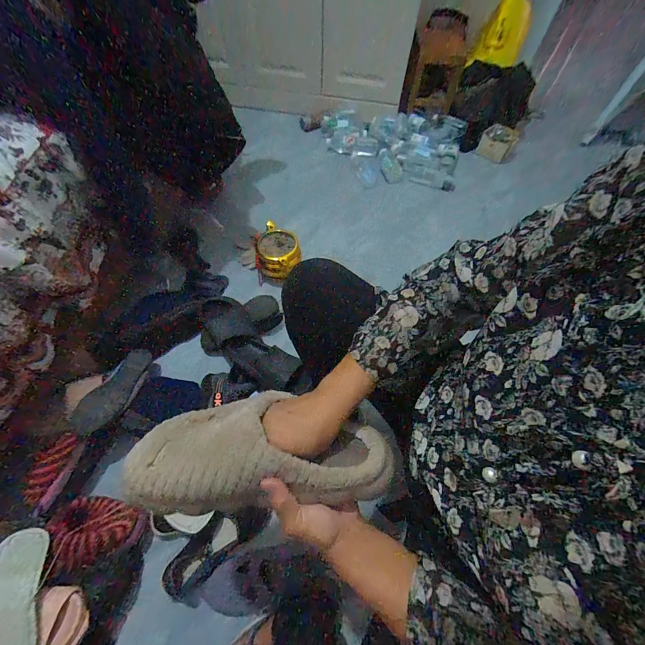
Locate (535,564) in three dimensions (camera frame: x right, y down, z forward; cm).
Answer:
(13.8, 15.7, 18.9)

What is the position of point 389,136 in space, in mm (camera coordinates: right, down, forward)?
(309, -856, 1342)

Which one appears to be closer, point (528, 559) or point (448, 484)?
point (528, 559)

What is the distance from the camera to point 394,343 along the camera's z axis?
1.092 ft

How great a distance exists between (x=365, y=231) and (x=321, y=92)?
81.1 centimetres

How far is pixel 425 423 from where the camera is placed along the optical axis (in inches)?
13.66

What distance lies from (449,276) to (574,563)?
0.822 ft

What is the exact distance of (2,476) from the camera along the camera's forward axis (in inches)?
20.01

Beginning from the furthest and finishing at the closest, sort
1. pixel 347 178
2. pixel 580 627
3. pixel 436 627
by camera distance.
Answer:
pixel 347 178 > pixel 436 627 > pixel 580 627

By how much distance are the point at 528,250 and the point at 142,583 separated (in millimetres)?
836

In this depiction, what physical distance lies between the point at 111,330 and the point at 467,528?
0.79m

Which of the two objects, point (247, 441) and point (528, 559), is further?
point (247, 441)

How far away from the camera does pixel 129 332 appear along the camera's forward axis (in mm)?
733

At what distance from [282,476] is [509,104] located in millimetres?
1955

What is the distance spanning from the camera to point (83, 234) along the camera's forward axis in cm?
62.5

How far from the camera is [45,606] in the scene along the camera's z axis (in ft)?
1.59

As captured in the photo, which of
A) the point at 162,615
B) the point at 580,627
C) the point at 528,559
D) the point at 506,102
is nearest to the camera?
the point at 580,627

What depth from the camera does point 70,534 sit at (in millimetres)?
543

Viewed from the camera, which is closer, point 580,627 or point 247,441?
point 580,627

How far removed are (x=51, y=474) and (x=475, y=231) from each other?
4.663 ft

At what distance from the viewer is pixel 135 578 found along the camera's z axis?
56.5cm

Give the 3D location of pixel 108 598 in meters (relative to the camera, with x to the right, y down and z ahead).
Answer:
(-0.389, 0.502, 0.531)

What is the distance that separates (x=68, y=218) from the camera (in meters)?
0.59
